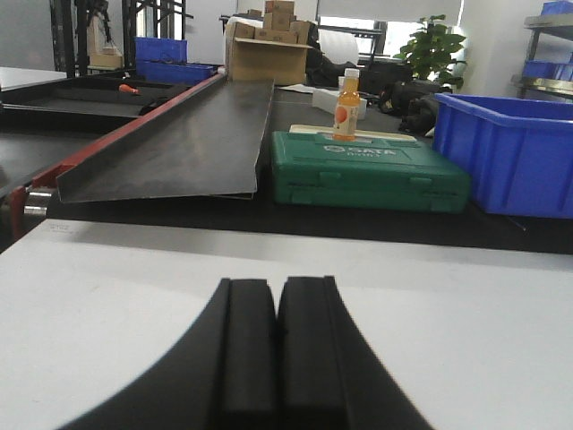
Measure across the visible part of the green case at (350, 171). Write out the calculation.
True size ≈ 33.9 cm
Edge pixels: (272, 166), (470, 180)
Apparent size = √((470 − 272)² + (180 − 166)²) = 198 px
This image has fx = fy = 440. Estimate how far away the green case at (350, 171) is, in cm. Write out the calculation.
Distance from the camera = focal length × true size / apparent size = 440 × 33.9 / 198 = 75.3 cm
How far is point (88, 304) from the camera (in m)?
0.51
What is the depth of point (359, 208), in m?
0.77
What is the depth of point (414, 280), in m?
0.62
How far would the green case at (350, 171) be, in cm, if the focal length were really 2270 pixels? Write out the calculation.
Distance from the camera = focal length × true size / apparent size = 2270 × 33.9 / 198 = 388.7 cm
